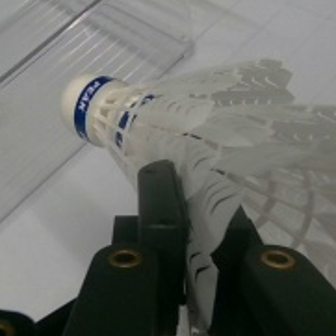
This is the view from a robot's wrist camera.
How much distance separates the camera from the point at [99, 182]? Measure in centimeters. About 23.0 cm.
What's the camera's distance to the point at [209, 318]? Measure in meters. About 0.080 m.
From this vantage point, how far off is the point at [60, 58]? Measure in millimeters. About 290 mm.
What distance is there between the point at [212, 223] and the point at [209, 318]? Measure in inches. About 0.8 in.
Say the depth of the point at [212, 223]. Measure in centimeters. About 8.6 cm.
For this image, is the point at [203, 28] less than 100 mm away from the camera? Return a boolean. False
